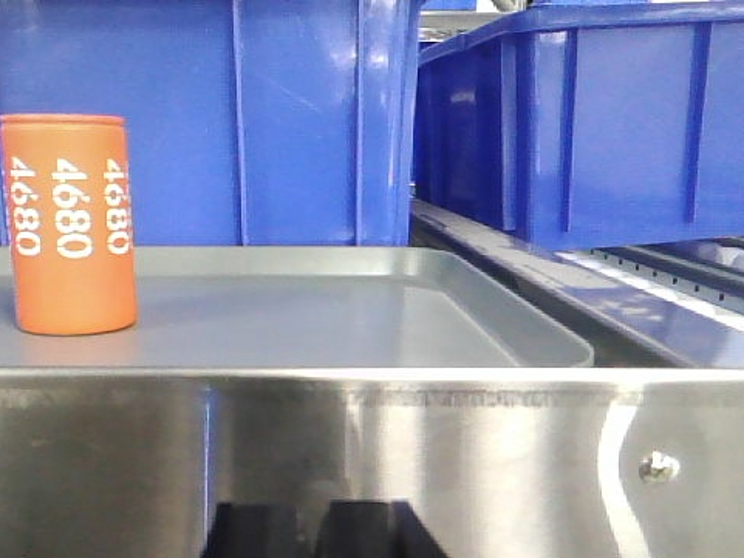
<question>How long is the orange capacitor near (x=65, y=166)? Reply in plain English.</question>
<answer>From one end to the other, the orange capacitor near (x=65, y=166) is roughly 80 millimeters.</answer>
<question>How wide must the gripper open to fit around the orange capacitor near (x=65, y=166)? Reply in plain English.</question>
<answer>The width of the orange capacitor near (x=65, y=166) is 44 millimeters.</answer>
